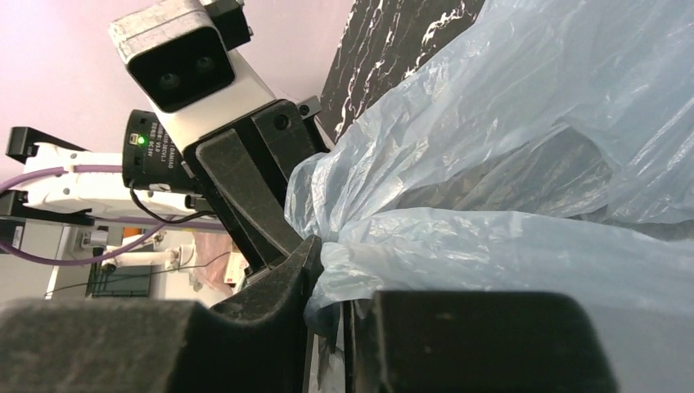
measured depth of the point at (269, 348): 6.0cm.
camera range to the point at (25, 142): 34.8cm.
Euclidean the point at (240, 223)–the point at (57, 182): 27.5cm.
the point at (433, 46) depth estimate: 40.8cm.
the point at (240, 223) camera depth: 18.3cm.
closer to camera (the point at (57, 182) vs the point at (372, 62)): The point at (57, 182).
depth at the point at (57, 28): 53.2cm.
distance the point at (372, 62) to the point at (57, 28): 48.0cm.
